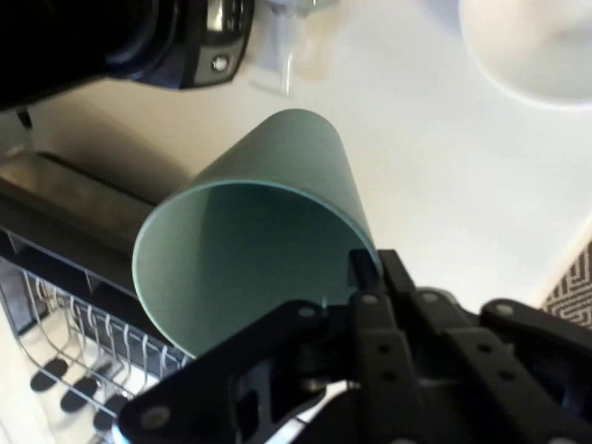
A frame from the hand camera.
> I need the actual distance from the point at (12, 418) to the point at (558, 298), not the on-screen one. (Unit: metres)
About 1.446 m, straight-line.
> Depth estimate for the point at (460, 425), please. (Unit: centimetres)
Around 8.5 cm.
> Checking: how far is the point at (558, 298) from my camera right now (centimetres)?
The camera is 136.8 cm from the point at (558, 298).
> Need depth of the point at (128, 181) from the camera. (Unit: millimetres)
Maybe 544 mm.
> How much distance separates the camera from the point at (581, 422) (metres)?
0.075 m.
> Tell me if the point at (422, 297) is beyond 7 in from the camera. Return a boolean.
False
